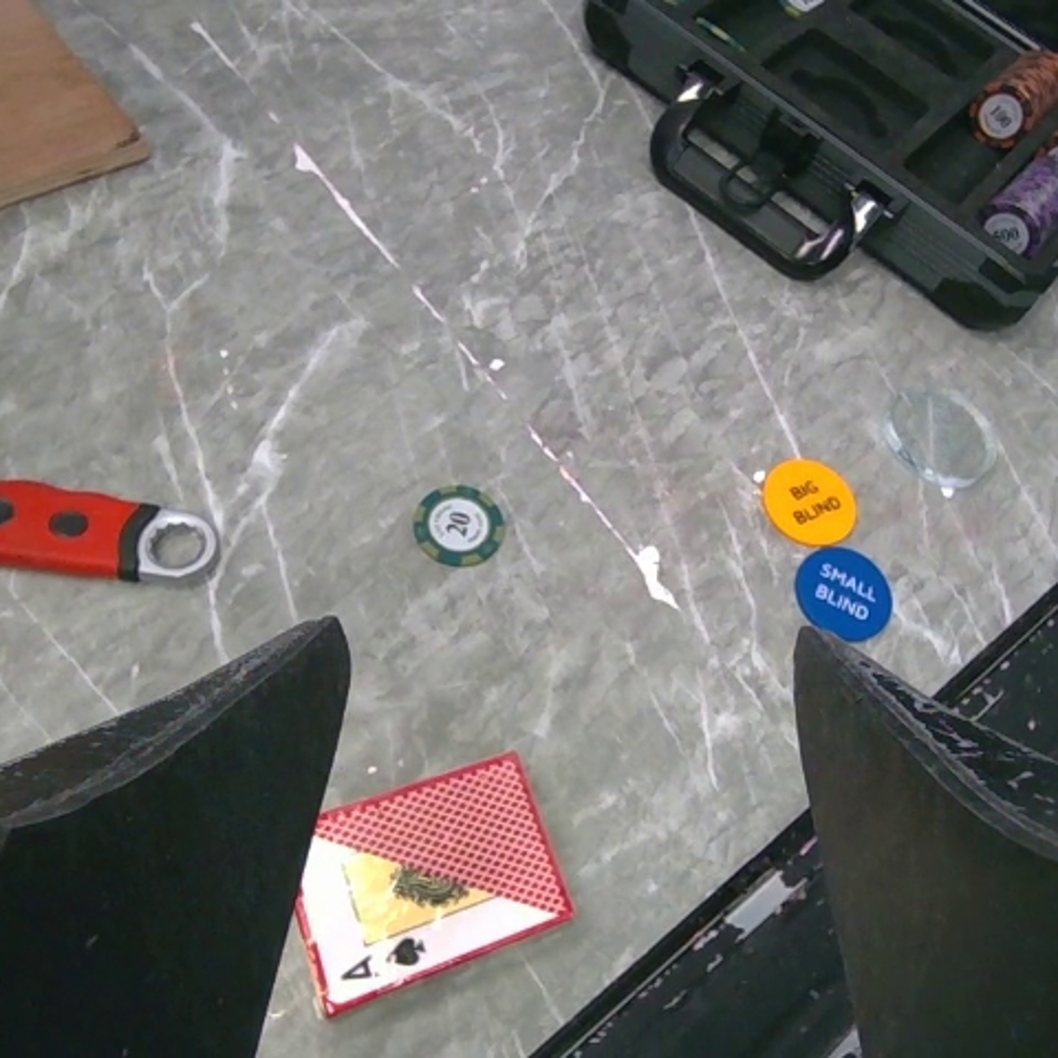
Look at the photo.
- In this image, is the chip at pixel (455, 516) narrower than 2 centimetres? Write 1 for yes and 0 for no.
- 0
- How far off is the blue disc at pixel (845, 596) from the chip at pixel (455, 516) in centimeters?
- 18.7 centimetres or so.
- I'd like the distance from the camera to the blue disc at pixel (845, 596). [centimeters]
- It's 45.3 centimetres away.
